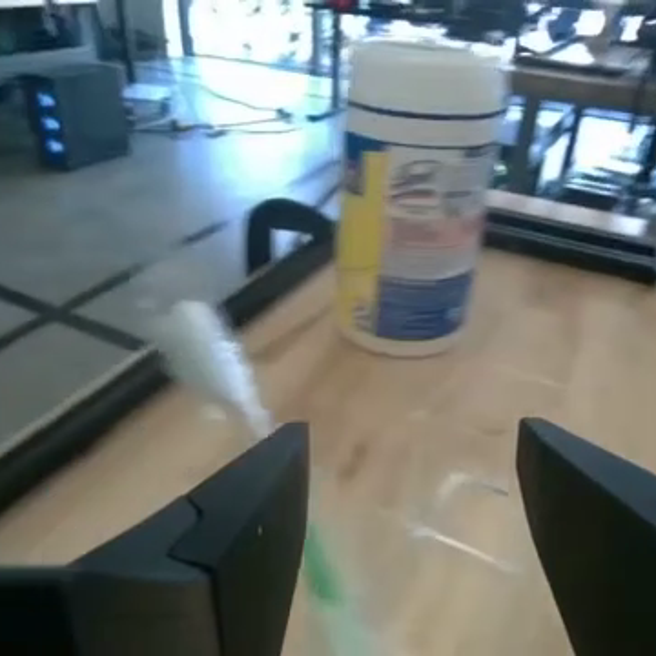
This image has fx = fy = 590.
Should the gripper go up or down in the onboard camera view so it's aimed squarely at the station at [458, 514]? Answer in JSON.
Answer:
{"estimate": "down"}
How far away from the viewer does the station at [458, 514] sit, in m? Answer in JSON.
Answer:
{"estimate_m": 0.330}
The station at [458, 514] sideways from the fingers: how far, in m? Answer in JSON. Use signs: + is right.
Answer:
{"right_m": 0.041}
